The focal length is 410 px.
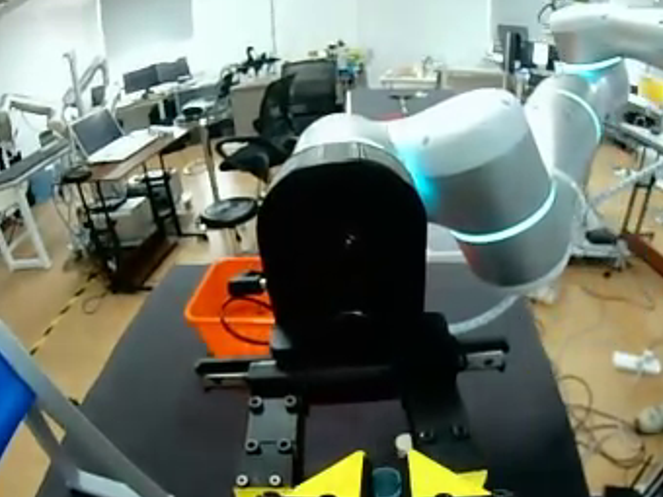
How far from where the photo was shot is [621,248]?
1.97 metres

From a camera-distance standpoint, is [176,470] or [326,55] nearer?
[176,470]

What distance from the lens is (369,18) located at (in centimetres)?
441.7

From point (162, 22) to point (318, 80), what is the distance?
325.5cm

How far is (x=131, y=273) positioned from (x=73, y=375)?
76.5cm

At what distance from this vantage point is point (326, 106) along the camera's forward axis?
3173 millimetres

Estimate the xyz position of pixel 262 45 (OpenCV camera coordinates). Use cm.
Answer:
(-93.1, -258.3, 477.6)

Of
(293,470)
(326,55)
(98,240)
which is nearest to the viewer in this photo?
(293,470)

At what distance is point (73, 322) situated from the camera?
6.500ft

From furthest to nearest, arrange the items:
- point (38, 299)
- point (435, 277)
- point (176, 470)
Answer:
point (38, 299) → point (435, 277) → point (176, 470)

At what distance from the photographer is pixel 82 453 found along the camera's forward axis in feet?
1.45

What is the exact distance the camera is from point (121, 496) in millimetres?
375

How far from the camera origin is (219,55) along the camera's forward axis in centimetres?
490.2

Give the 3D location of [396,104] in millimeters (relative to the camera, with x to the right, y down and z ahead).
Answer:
(338, -800, 2164)

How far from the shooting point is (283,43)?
472.2 cm

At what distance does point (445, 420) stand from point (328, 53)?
13.494ft

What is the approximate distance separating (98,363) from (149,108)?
4053 millimetres

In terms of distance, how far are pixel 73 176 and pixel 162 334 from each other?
1559 mm

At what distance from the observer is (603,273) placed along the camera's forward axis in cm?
192.3

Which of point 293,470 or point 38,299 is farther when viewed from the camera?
point 38,299

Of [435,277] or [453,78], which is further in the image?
[453,78]

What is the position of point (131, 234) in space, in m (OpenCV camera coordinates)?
(-1.302, -0.120, 2.477)

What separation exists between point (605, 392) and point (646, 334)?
1.642 ft
